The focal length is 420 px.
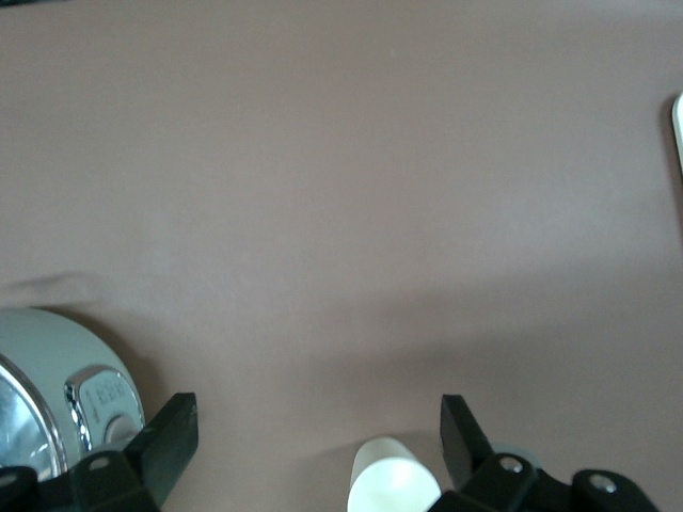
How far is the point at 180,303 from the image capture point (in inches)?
16.41

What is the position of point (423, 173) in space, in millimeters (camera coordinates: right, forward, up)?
(83, 439, 93)

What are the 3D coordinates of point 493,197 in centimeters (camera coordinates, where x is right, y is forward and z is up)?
(15.9, 44.0, 6.7)

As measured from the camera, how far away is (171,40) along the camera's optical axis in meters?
0.44

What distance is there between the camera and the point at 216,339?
41.6cm

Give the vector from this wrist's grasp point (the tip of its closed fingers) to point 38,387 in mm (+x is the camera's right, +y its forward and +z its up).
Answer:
(-202, 120, -26)

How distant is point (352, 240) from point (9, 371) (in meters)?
0.30

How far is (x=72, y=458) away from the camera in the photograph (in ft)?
0.93

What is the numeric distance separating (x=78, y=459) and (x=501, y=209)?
0.43 meters

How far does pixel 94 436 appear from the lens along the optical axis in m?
0.30

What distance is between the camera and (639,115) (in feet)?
1.49

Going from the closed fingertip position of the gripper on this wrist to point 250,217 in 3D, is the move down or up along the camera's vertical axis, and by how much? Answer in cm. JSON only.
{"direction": "up", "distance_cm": 10.7}

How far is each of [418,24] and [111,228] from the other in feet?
1.29

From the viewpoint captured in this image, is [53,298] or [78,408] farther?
[53,298]

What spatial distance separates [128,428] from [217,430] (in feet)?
0.31

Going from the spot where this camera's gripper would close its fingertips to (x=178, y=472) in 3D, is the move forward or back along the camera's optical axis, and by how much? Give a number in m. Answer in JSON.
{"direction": "back", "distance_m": 0.029}

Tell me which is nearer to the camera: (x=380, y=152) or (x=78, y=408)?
(x=78, y=408)

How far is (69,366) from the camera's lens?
0.32 m

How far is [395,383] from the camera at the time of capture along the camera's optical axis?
42.1cm

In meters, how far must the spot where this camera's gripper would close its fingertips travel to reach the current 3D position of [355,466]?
0.24

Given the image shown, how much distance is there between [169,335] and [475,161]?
1.200 feet

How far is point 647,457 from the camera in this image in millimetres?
426

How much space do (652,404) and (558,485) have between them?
43.4 cm

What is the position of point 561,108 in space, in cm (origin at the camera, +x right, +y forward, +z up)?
(23.9, 45.2, 16.8)
